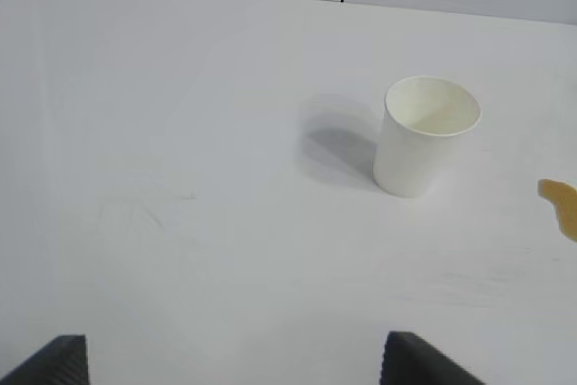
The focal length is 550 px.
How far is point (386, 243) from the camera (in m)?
0.45
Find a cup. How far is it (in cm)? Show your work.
Pixel: (430, 110)
Edges: (385, 110), (450, 158)
Size in the image = sqrt((450 - 385)**2 + (158 - 110)**2) = 81 px
True size ~ 6.2 cm
Depth = focal length * true size / size in the image = 550 * 6.2 / 81 = 42.1 cm
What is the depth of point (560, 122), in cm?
53.4
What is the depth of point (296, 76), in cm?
56.9
